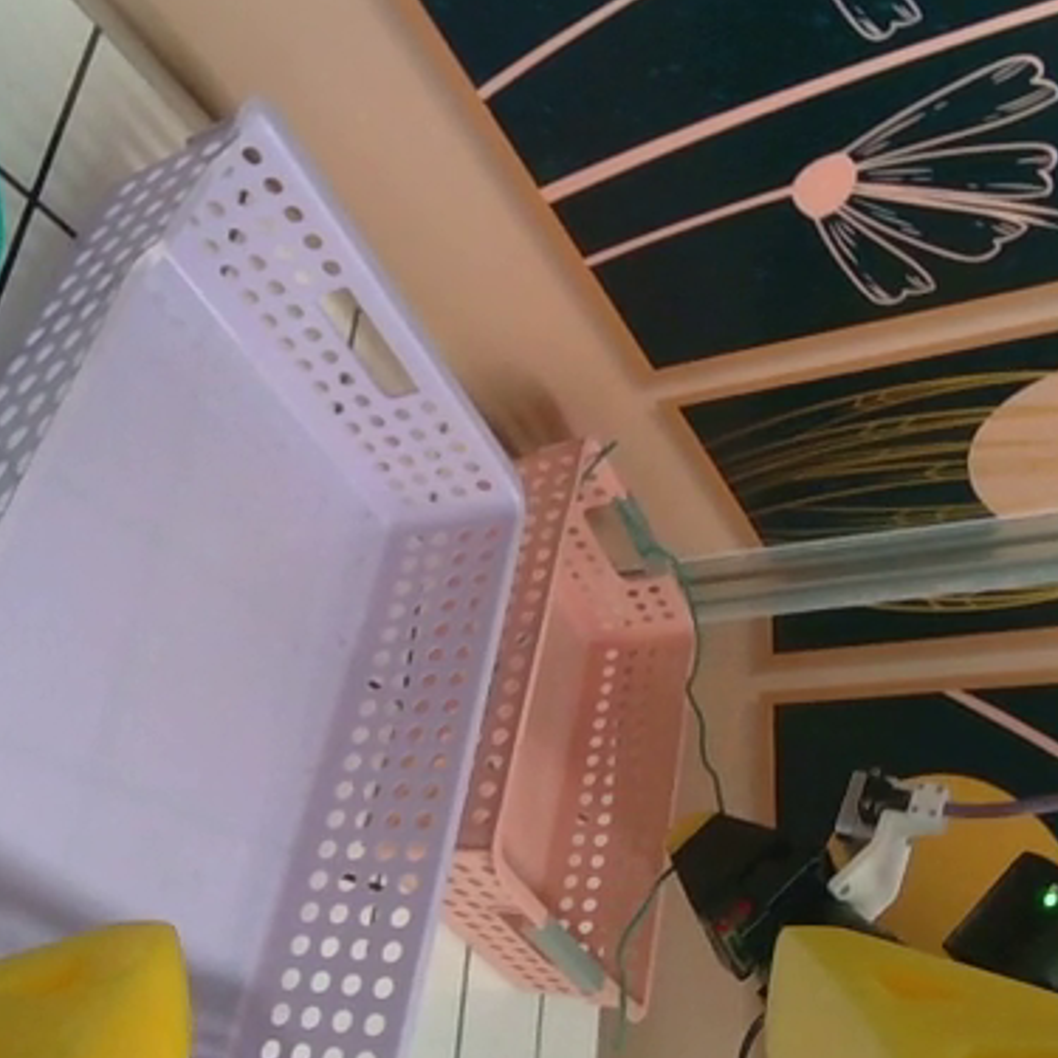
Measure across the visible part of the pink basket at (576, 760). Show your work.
Physical size ≈ 31.1 cm
Edge pixels: (536, 989), (622, 486)
Size in the image = √((622 − 536)² + (989 − 486)²) = 510 px
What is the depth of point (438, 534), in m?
0.600
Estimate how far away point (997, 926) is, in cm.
49.2
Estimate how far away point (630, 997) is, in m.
0.653
